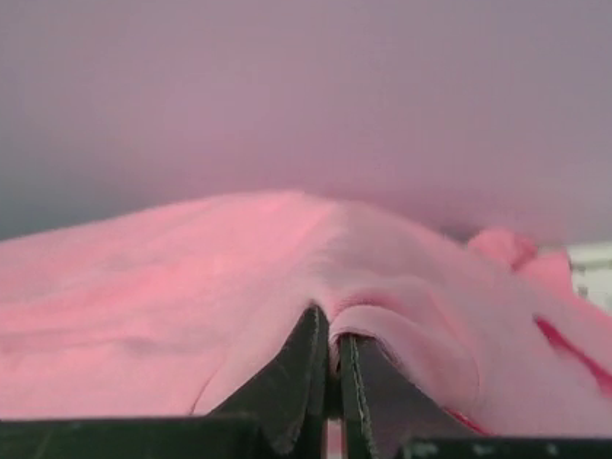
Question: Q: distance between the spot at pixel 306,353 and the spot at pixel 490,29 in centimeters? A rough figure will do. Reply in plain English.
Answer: ~32 cm

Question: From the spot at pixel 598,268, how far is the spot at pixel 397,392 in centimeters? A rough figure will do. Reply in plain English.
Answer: About 52 cm.

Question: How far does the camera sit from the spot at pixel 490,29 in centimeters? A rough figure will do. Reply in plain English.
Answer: Approximately 37 cm.

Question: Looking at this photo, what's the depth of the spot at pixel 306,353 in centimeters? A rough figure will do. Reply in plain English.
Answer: It's 11 cm away.

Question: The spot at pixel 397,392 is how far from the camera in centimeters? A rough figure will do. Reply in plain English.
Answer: 9 cm, roughly.

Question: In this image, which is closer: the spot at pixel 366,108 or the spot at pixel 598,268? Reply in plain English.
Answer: The spot at pixel 366,108, by the look of it.

